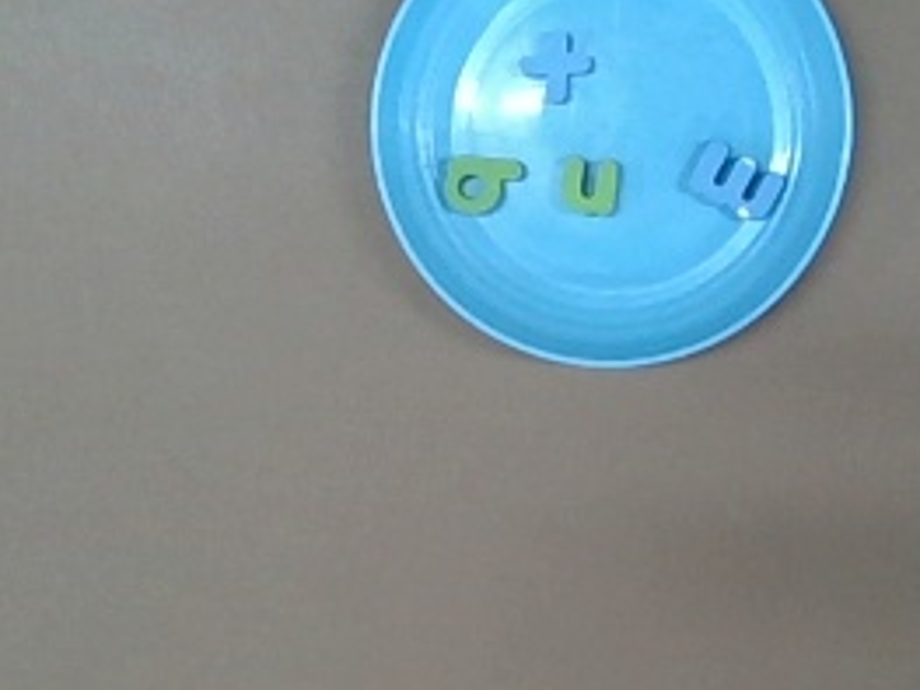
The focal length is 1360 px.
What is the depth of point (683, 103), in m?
0.580
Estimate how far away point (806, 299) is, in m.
0.596
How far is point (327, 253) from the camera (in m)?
0.598
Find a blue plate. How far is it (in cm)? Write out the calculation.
Location: (610, 89)
Opposite edges: (372, 124), (851, 124)
Apparent span = 851 - 372 = 479 px
Real span ≈ 20.0 cm
Distance from the camera = focal length * real span / apparent span = 1360 * 20.0 / 479 = 56.8 cm
